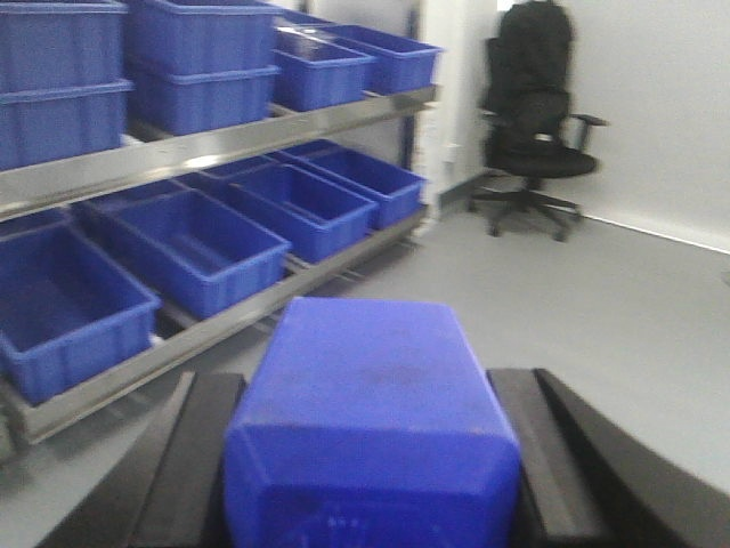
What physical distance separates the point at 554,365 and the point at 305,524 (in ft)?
6.82

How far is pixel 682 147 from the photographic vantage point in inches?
119.88

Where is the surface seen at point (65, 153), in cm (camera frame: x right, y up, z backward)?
(-55.8, 18.7, -106.2)

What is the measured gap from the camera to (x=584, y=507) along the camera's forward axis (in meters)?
0.08

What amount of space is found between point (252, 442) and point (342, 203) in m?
2.07

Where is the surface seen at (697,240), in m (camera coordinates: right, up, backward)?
(1.779, 0.074, -3.064)

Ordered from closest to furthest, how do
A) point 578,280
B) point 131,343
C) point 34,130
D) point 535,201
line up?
1. point 34,130
2. point 131,343
3. point 578,280
4. point 535,201

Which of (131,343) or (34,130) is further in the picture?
(131,343)

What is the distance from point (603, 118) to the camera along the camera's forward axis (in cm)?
332.1

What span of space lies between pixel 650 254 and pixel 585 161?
22.80 inches

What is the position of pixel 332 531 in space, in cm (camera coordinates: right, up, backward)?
(-0.4, -3.6, -7.4)

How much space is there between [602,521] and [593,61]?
152.27 inches

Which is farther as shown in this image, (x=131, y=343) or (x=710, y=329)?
(x=710, y=329)

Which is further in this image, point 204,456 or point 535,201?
point 535,201

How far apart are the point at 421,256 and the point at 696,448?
1.44m

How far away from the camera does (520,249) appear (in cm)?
291.8

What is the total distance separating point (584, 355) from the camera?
208.0cm

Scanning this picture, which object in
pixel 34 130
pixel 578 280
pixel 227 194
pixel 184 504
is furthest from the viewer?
pixel 578 280

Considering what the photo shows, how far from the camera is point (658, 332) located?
87.68 inches

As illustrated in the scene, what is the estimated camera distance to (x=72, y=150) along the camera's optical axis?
1.08 meters

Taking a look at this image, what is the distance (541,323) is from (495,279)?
0.39m

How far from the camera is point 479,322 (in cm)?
226.5

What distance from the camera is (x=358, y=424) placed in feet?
0.26
